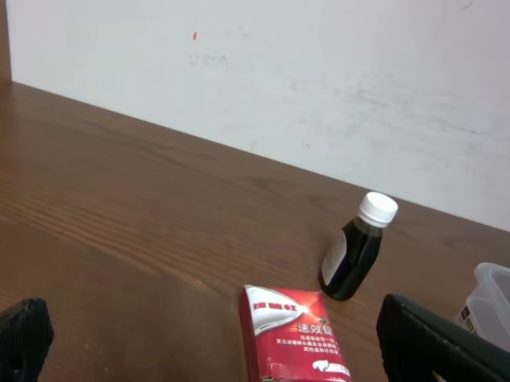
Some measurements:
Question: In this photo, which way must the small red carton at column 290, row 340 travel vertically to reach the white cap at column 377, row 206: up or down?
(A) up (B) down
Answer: A

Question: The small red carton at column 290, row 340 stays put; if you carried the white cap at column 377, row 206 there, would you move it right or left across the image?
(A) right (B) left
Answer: B

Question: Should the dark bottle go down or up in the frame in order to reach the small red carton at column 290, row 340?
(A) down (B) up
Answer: A

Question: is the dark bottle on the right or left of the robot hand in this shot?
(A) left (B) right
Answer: B

